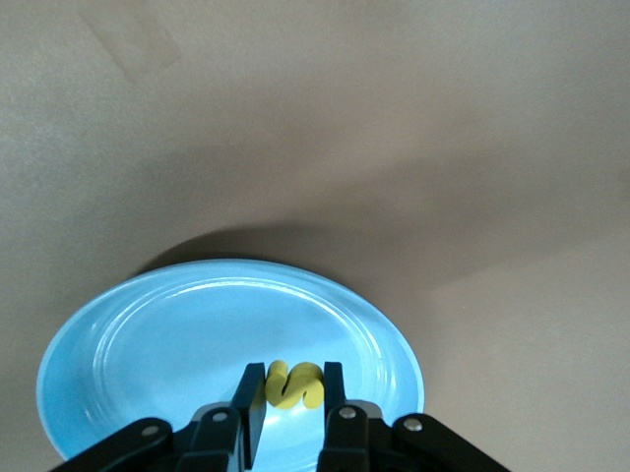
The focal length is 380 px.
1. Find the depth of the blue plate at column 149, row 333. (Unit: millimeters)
Close to 194 mm.
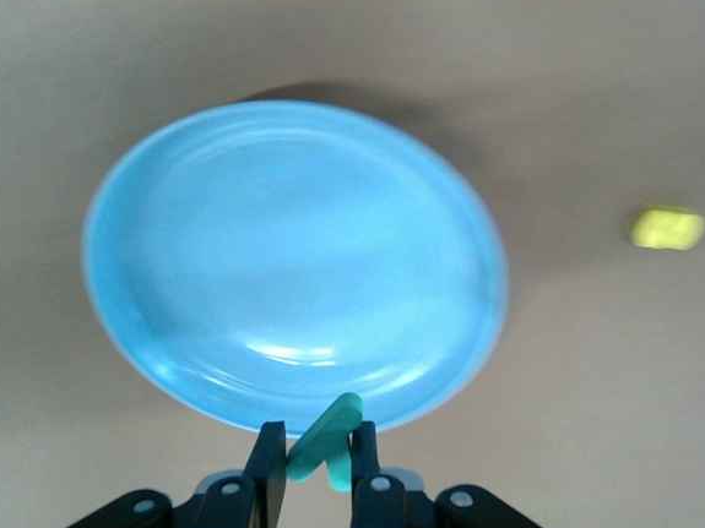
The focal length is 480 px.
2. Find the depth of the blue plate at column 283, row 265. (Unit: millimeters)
Close to 241 mm.
